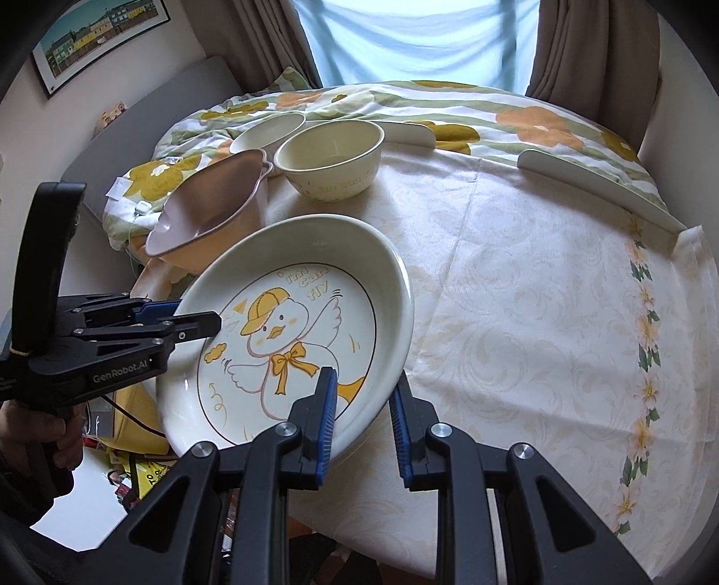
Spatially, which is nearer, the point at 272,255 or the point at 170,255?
the point at 272,255

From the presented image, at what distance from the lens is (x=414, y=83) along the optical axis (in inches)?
29.03

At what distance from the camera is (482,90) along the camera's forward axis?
0.657 m

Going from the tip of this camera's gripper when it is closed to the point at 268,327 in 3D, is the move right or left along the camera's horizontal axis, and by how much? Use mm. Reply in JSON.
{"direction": "left", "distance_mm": 58}

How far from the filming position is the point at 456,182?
0.232 meters

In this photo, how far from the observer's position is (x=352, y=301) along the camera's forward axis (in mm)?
153

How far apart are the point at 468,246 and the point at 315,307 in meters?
0.123

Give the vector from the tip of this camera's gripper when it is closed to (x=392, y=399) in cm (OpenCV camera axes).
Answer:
(1.1, -0.2, -3.0)

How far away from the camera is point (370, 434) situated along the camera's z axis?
0.146 meters

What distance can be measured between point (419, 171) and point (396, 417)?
0.779 ft

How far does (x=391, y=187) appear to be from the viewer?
0.794 ft

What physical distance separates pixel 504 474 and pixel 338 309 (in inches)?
4.60

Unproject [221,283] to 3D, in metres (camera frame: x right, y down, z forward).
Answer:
(-0.104, -0.018, 0.188)

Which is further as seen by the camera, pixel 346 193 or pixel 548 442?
pixel 346 193

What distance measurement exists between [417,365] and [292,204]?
0.208 meters

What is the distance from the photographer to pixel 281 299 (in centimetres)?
17.3

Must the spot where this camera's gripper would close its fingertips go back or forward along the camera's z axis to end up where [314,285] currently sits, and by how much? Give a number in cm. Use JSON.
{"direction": "forward", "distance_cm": 4.1}

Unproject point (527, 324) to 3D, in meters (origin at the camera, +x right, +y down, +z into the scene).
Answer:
(0.110, 0.011, 0.159)

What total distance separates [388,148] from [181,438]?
0.319 m

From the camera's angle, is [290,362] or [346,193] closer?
[290,362]

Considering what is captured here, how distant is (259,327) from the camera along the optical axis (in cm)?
16.6

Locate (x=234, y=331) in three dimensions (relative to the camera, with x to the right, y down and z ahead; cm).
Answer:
(-8.3, 1.6, 17.0)

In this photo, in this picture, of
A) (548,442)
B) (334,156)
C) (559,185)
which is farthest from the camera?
(334,156)

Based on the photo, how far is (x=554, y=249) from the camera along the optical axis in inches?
7.14

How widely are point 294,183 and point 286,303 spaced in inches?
5.45

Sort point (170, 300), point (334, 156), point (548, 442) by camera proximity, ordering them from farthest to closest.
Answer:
point (334, 156)
point (170, 300)
point (548, 442)

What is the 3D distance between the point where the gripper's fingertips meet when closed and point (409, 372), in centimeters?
4.2
